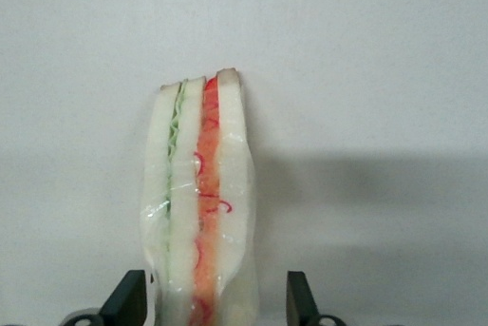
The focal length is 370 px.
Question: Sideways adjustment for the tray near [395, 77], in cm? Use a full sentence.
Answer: To be in line with the tray near [395, 77], the fingertips should slide 9.4 cm right.

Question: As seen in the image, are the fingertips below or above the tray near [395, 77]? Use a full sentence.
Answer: The fingertips appear below the tray near [395, 77] in the image.

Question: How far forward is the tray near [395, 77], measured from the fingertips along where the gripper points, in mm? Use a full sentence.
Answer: Along where the gripper points, the separation between its tips and the tray near [395, 77] is 53 mm.

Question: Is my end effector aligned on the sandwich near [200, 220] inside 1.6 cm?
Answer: No

